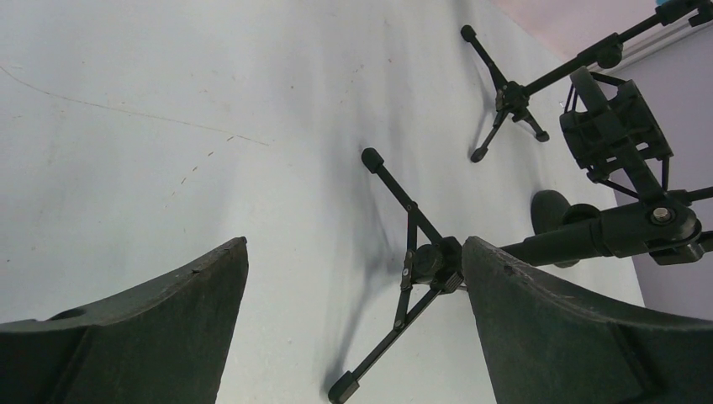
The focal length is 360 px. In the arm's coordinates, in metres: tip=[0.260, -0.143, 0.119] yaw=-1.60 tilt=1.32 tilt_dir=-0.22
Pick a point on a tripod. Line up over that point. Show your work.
Tripod: at (427, 263)
Where the gripper would land: (253, 285)
Offset right in the picture ≈ 0.105 m
Offset up in the picture ≈ 0.019 m
Picture right, in the arm's axes = (cos(yaw), sin(yaw)) = (cos(-1.60), sin(-1.60)) = (-0.029, -1.000)
Picture up, in the arm's axes = (-sin(yaw), cos(yaw)) = (1.000, -0.029)
Move = offset right × picture right + offset up × picture up = 0.105 × (-0.029, -1.000) + 0.019 × (1.000, -0.029) = (0.016, -0.106) m
New position = tip + move = (0.260, -0.143) + (0.016, -0.106) = (0.276, -0.249) m
Distance to move = √(0.016² + (-0.106)²) = 0.107 m
Lined up to begin with (within 0.02 m)? 0.107 ≥ 0.02, so no
